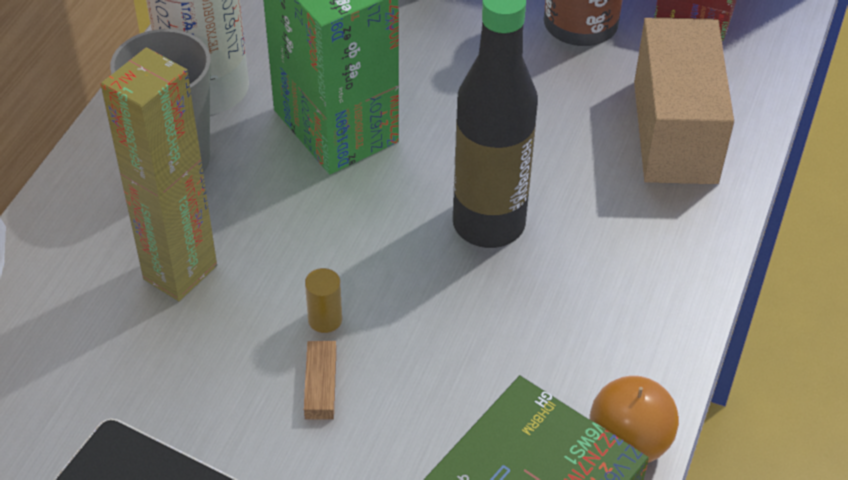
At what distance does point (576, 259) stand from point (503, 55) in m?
0.206

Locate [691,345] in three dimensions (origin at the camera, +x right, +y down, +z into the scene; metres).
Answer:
(0.203, 0.080, 1.093)

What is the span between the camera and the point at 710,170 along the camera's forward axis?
46.76 inches

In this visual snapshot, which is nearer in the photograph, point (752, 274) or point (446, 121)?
point (446, 121)

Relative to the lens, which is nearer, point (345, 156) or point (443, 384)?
point (443, 384)

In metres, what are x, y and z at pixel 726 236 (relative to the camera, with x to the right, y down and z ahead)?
(0.244, -0.003, 1.164)

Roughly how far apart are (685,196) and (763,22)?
23.8cm

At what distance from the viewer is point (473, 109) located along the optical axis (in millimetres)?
1049

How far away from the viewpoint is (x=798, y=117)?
1.254 m

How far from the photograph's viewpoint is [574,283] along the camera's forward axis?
113.1 cm

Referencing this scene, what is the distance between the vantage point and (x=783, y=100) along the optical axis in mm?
1267

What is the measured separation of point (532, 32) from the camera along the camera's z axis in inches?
52.01

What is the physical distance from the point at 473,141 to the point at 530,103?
0.169ft

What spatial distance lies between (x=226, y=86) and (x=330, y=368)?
0.986 feet

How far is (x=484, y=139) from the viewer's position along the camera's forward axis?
3.482 feet

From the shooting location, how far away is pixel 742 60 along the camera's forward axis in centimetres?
130.0

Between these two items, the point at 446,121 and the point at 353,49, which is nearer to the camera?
the point at 353,49
